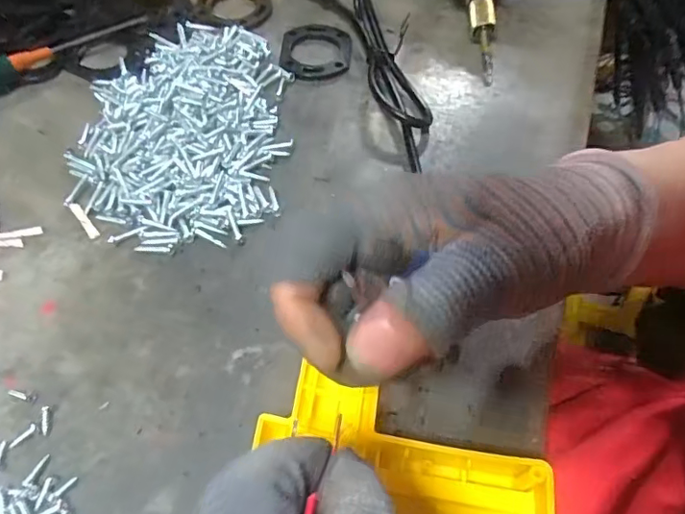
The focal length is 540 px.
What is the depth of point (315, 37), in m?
0.382
